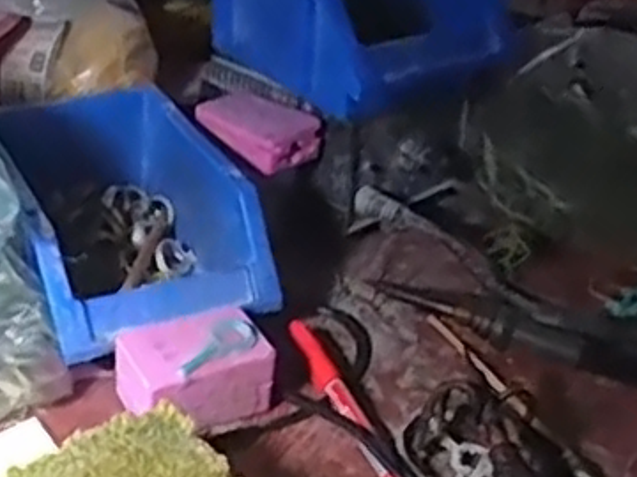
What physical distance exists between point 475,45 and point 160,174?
8.08 inches

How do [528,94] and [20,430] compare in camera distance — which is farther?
[528,94]

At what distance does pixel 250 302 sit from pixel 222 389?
0.061m

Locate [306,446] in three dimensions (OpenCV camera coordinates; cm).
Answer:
(-0.6, 10.1, 49.2)

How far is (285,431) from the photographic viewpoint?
49.8 cm

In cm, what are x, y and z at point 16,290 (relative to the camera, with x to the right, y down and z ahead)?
(-14.8, 2.5, 48.8)

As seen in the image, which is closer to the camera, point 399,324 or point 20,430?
point 20,430

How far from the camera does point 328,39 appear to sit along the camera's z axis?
57.2 cm

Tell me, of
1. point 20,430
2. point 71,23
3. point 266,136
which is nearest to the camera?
point 20,430

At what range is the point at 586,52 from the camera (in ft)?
1.987

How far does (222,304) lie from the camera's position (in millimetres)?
528

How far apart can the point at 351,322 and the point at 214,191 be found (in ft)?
0.349

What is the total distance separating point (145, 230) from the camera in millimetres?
605

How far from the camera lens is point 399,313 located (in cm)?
59.2

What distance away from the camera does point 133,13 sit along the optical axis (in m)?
0.682

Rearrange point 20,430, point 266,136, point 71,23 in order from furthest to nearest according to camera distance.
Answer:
1. point 71,23
2. point 266,136
3. point 20,430

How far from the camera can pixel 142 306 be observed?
51.0cm

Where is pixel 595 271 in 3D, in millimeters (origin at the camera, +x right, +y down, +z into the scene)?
(178, 22, 673)

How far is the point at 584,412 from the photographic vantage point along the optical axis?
53.9 centimetres

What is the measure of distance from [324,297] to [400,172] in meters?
0.095

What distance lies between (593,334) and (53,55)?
373mm

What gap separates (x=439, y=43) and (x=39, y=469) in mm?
377
